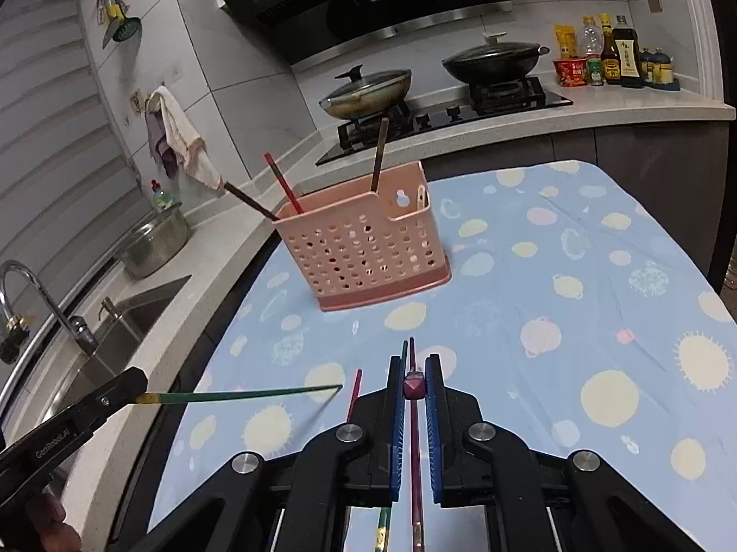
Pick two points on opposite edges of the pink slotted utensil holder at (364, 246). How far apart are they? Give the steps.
Physical size ≈ 15.9 cm
Opposite edges: (344, 182), (381, 301)
Size in pixels = √((381 − 344)² + (301 − 182)²) = 125 px
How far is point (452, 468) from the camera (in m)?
0.066
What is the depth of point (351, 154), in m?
0.886
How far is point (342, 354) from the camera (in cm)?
37.2
